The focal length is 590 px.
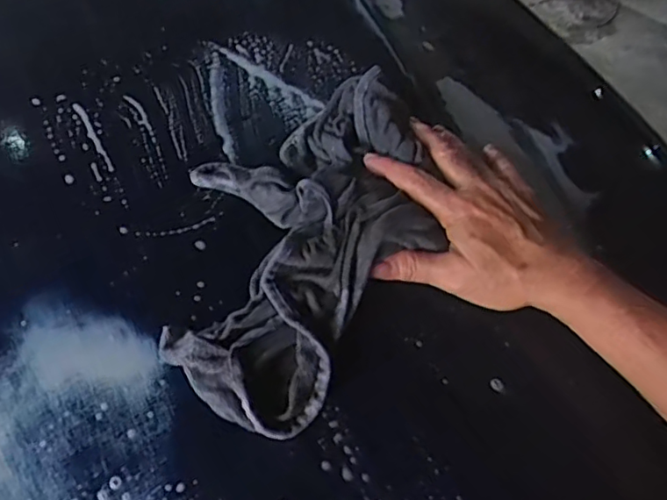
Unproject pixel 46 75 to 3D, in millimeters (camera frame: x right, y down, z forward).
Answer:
(-265, -161, 546)

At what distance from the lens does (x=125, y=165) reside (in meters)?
0.480

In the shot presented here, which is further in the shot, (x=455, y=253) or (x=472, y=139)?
(x=472, y=139)

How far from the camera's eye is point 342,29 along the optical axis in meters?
0.623

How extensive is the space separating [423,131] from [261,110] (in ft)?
0.483

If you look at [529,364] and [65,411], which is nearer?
[65,411]

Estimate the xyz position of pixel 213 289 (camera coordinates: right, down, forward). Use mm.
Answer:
(-84, 28, 418)

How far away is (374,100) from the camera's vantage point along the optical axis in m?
0.491

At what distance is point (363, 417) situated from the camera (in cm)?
37.3

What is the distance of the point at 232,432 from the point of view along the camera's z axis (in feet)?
1.177

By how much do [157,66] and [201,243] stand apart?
0.714ft

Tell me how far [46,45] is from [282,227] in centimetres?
33.2

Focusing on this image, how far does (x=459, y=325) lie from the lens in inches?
16.38

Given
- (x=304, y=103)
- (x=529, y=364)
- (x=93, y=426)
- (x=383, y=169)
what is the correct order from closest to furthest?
(x=93, y=426) < (x=529, y=364) < (x=383, y=169) < (x=304, y=103)

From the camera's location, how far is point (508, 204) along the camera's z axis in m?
0.434

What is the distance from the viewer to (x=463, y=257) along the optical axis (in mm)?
414

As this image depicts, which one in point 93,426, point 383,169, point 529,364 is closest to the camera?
point 93,426

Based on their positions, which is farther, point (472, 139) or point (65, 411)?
point (472, 139)

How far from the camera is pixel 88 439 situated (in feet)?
1.168

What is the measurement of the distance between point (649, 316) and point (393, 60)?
0.350 m

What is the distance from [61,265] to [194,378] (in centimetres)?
13.4

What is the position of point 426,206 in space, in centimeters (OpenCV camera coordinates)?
(7.0, -3.3, 44.5)

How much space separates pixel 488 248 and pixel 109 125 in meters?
0.333
